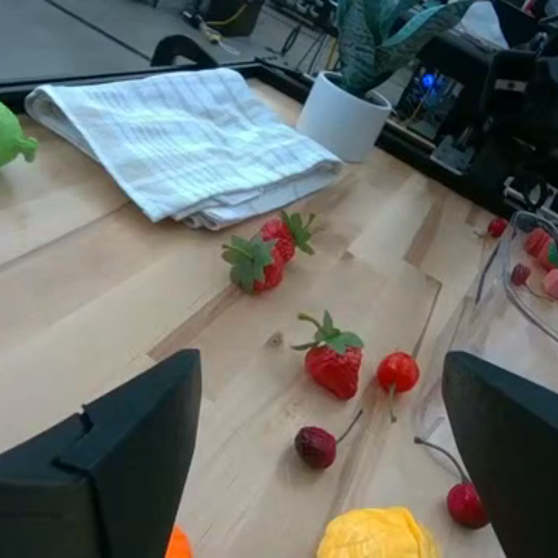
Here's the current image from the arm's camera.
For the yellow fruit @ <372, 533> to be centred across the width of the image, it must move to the left.
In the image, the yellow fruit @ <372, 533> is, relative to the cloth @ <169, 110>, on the right.
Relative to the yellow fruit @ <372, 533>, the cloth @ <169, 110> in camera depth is farther.
